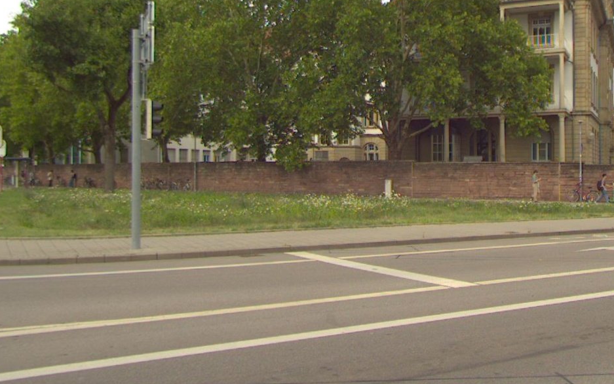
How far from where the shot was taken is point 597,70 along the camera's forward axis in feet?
190

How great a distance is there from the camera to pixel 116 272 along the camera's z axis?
36.6ft

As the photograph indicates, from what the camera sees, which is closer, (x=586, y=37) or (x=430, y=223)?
(x=430, y=223)

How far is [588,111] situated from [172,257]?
148 feet

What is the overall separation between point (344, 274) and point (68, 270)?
4.72 meters

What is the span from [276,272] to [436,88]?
28.9m

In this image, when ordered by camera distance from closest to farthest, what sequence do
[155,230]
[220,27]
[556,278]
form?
[556,278] < [155,230] < [220,27]

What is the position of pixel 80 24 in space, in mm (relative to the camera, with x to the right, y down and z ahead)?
(-9868, -7093, 29131)

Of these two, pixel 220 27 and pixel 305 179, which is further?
pixel 305 179

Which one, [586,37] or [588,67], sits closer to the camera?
[586,37]

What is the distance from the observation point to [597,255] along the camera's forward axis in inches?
482

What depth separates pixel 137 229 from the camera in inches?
655

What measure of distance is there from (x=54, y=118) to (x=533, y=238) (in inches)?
2110

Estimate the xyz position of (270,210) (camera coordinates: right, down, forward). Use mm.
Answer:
(-1110, 558, 20521)

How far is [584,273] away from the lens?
33.0 ft

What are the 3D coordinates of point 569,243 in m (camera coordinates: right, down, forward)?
(6.18, 1.18, 14.75)

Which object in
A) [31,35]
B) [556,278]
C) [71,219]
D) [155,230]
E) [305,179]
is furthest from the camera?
[305,179]

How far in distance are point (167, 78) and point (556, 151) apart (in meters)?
28.2

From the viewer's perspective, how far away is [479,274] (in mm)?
10104

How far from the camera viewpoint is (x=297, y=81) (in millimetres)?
39836

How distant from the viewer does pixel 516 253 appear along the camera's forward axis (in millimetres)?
13007

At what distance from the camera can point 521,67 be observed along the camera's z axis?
41476 millimetres

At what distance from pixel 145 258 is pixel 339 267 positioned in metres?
4.11
